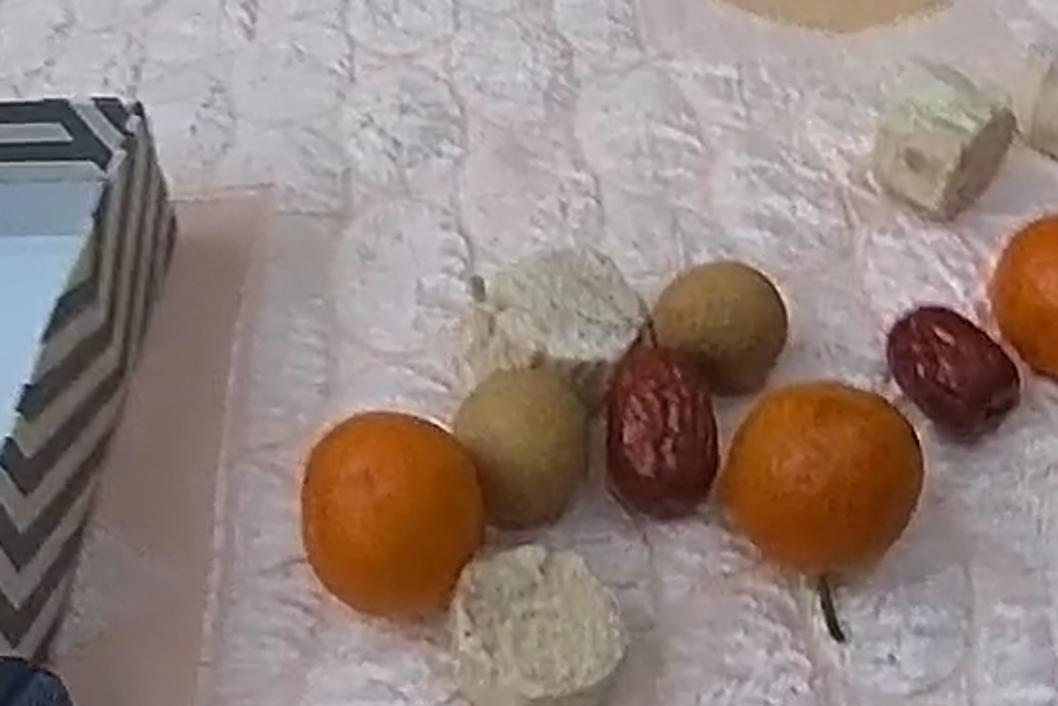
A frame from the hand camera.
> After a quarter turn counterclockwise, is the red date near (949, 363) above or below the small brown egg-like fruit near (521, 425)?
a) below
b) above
b) above
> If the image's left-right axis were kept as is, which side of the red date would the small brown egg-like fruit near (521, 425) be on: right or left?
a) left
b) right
a) left
